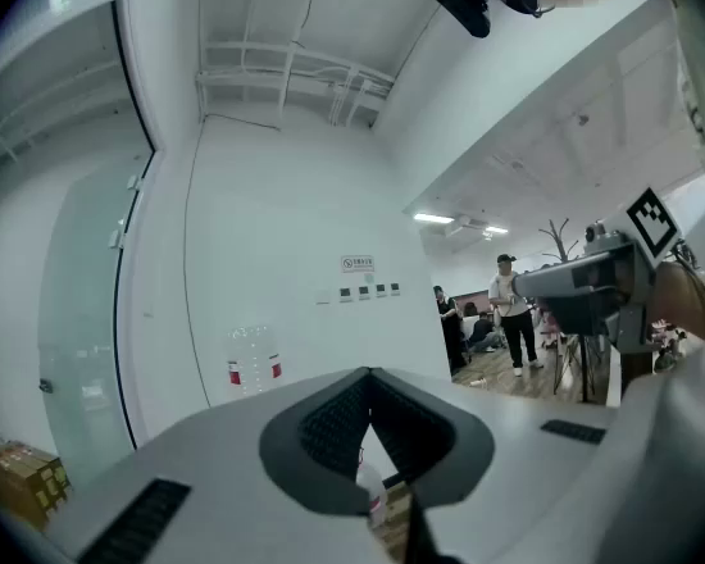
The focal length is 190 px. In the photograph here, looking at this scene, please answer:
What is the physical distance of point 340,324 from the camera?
1245 mm

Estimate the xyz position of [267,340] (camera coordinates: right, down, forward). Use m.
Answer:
(-0.406, 0.279, 0.870)

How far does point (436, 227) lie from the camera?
4700 mm

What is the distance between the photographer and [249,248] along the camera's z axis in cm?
114.4

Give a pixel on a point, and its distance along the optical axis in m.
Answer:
(369, 380), 0.102 m

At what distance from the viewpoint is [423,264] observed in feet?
5.434

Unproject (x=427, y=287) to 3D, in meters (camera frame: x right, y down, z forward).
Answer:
(0.650, 0.053, 1.607)

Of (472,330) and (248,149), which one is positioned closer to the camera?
(248,149)

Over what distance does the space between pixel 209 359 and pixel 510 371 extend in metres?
3.840

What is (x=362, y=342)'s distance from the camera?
126.8 cm

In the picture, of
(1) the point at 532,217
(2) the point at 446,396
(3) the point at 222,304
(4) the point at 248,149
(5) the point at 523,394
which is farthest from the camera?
(1) the point at 532,217

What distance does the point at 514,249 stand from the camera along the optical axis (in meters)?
5.280

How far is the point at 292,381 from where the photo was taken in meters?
1.051

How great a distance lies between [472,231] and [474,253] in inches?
60.46

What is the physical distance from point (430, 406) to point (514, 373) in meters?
3.570

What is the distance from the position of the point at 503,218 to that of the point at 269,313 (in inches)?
274.52

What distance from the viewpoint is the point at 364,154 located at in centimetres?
177.3

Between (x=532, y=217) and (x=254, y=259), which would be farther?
(x=532, y=217)
